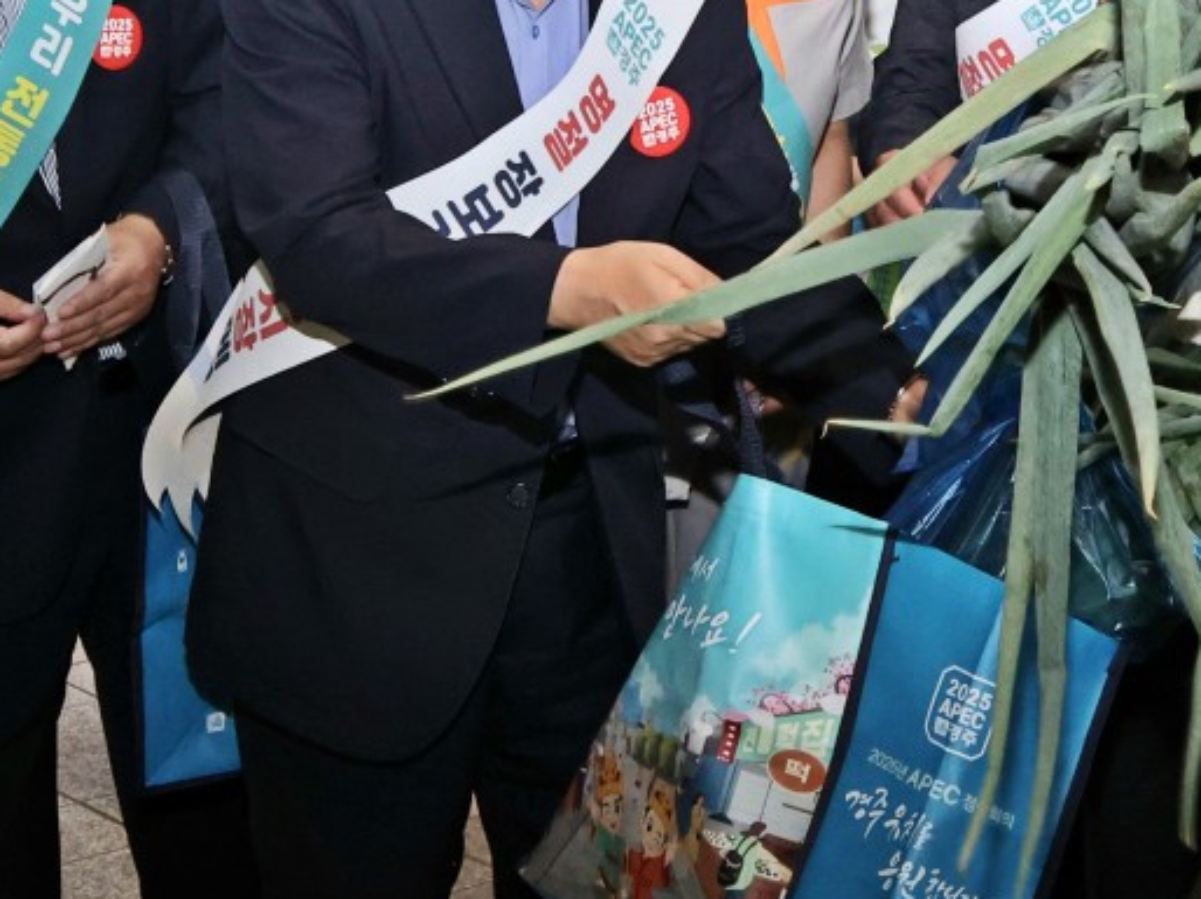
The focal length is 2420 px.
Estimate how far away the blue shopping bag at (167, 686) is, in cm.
236.3
